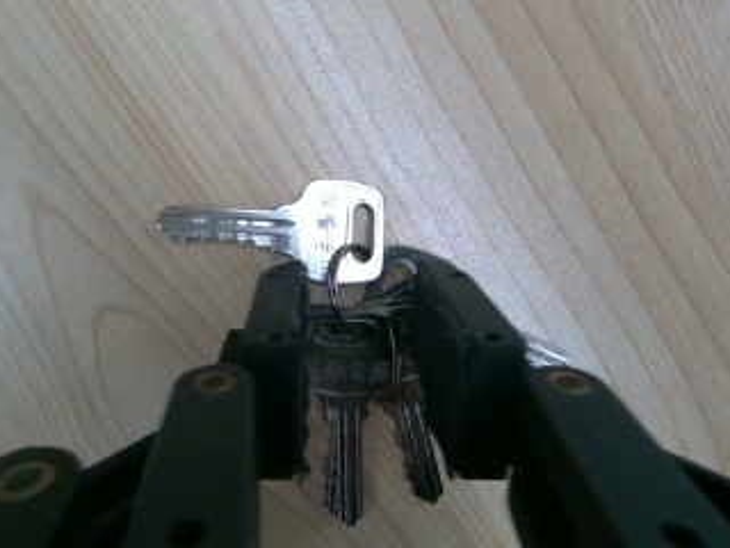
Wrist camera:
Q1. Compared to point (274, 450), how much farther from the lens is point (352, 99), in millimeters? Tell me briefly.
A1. 44mm farther.

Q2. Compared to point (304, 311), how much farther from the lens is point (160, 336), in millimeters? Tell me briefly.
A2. 29mm farther.

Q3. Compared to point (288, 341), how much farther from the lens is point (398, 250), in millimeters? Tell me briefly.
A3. 49mm farther.

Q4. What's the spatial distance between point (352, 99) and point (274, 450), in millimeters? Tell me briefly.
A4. My estimate is 80mm.

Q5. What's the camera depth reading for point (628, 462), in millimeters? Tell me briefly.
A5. Roughly 56mm from the viewpoint.

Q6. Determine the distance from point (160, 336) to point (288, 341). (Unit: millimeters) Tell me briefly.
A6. That's roughly 55mm.

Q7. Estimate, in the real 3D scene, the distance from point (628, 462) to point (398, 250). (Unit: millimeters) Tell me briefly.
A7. Around 71mm.

